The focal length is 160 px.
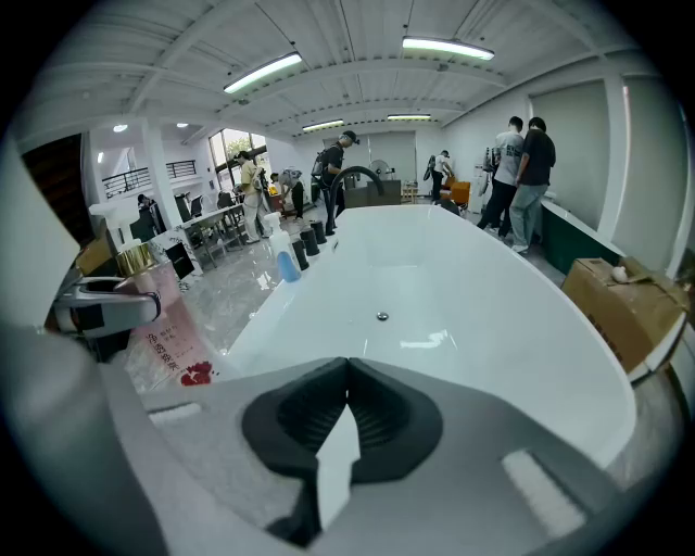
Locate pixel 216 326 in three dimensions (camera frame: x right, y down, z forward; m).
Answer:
(-1.110, 0.428, 1.142)

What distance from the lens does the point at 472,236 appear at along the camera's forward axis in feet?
2.155

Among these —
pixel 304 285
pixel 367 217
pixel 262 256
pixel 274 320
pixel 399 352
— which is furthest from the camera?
pixel 262 256

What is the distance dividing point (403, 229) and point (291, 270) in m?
1.079

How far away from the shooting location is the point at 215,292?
1.602m

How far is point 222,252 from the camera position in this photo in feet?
9.492

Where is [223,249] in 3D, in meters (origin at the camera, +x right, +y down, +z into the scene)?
(-2.273, -0.488, 2.559)

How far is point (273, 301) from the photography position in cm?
35.8

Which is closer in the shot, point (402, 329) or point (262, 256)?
point (402, 329)

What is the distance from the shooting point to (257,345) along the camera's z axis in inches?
10.10

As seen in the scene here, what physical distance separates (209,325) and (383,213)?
5.801ft

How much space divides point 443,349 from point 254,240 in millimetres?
3561

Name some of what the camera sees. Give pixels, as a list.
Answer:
- pink bottle (162, 327)

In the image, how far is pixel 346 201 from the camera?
2.335 meters

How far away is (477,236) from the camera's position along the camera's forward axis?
2.078 ft

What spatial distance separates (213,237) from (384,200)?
11.403 ft

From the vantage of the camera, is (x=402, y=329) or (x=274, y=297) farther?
(x=402, y=329)

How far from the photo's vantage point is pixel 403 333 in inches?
31.12
